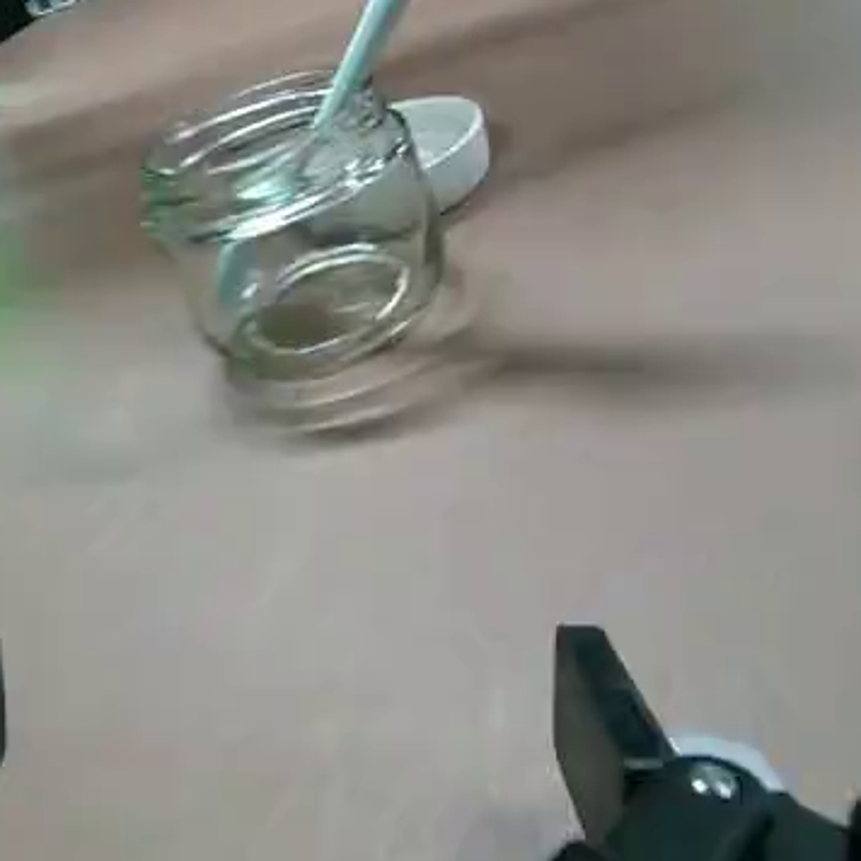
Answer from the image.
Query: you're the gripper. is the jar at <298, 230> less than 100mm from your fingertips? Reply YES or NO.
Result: NO
